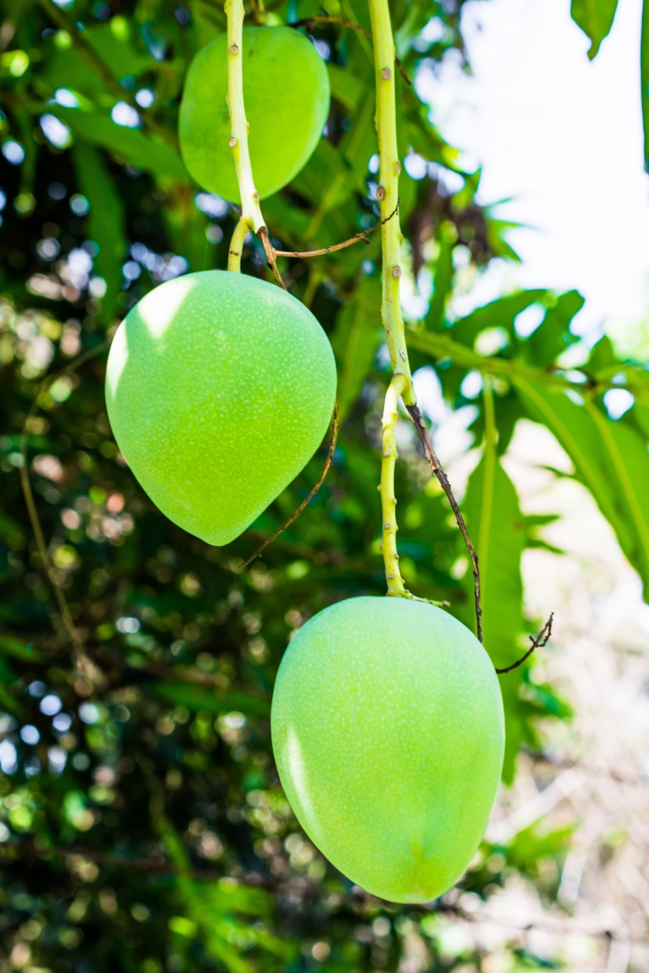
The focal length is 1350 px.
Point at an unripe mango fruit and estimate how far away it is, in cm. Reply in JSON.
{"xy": [389, 742], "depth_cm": 45.7}
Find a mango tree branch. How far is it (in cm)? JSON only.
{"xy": [390, 497], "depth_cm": 49.0}
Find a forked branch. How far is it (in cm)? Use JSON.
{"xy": [453, 505], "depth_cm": 48.0}
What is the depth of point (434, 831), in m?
0.462
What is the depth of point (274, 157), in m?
0.669
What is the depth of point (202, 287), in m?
0.477
